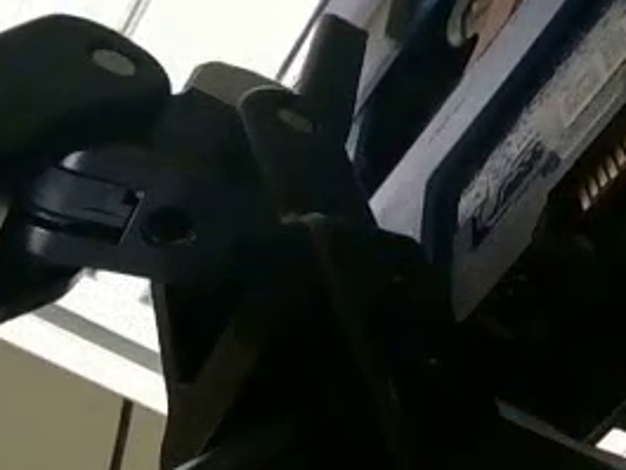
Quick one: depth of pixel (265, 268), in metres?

0.10 metres

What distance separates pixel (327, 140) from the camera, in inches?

5 inches

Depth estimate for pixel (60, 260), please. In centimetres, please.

10 centimetres

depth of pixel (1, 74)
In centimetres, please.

10 centimetres

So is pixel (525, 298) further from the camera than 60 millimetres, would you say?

yes

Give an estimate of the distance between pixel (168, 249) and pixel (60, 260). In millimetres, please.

11 millimetres

